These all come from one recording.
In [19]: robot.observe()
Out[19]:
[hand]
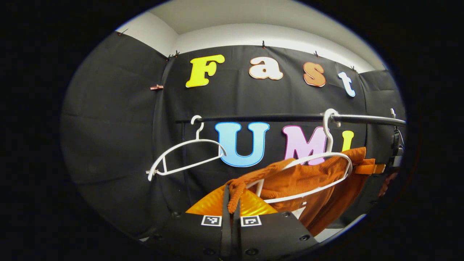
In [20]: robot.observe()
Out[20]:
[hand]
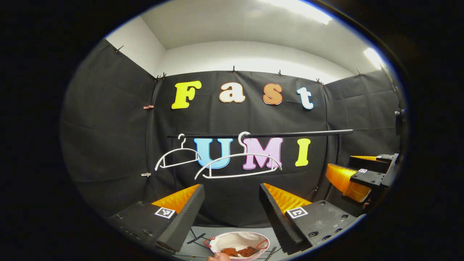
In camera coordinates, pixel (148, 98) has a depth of 95 cm.
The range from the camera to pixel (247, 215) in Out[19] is 7 cm.
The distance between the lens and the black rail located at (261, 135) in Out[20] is 43 cm.
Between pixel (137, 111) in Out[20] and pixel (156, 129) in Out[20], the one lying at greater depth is pixel (156, 129) in Out[20].
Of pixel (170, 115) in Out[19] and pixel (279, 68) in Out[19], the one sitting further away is pixel (170, 115) in Out[19].
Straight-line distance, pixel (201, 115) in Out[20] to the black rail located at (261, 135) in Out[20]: 72 cm.
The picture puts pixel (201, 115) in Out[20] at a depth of 100 cm.
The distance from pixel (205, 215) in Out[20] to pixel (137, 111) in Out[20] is 136 cm.
